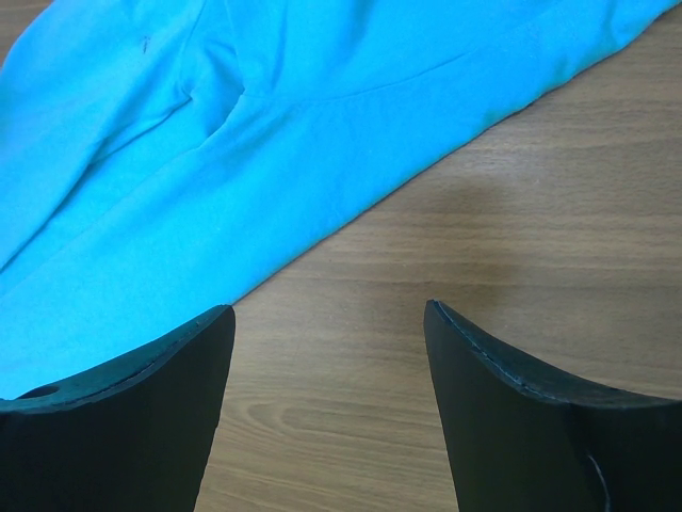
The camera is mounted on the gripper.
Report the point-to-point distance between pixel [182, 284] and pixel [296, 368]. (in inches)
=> distance from pixel [182, 284] to pixel [296, 368] is roughly 3.4 in
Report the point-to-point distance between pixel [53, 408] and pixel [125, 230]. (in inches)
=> distance from pixel [53, 408] to pixel [125, 230] is roughly 9.0 in
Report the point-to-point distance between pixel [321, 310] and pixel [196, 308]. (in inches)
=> distance from pixel [321, 310] to pixel [196, 308] is roughly 3.1 in
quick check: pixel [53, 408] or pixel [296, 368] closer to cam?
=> Of pixel [296, 368] and pixel [53, 408], the one nearer the lens is pixel [53, 408].
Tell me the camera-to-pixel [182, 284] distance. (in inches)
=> From where the picture was taken, pixel [182, 284] is about 10.0 in away.
